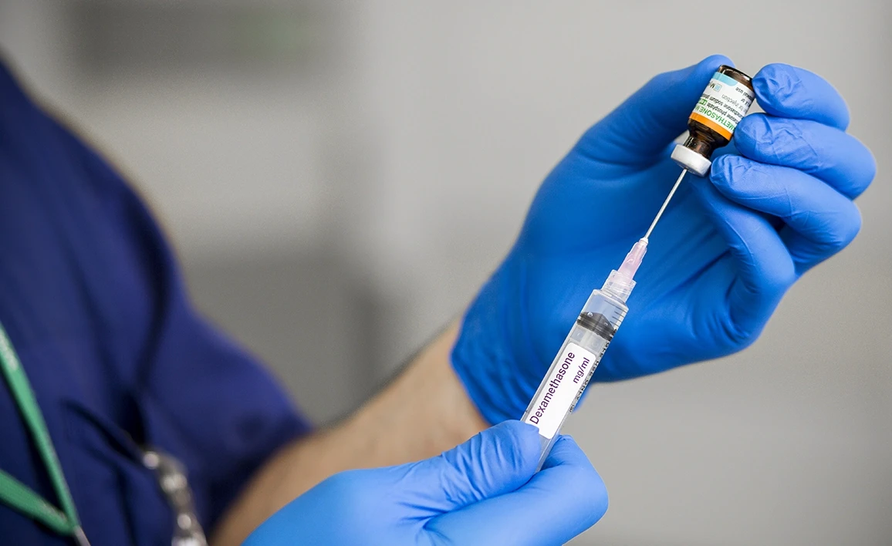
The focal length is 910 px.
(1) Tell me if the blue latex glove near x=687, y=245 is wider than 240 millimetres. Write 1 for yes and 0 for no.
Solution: 0
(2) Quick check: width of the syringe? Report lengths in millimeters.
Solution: I'd put it at 13 millimetres.
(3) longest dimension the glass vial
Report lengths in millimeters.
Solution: I make the glass vial about 37 millimetres.
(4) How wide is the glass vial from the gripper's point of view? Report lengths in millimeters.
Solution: The glass vial: about 15 millimetres.
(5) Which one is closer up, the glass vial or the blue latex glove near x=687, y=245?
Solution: Going with the glass vial.
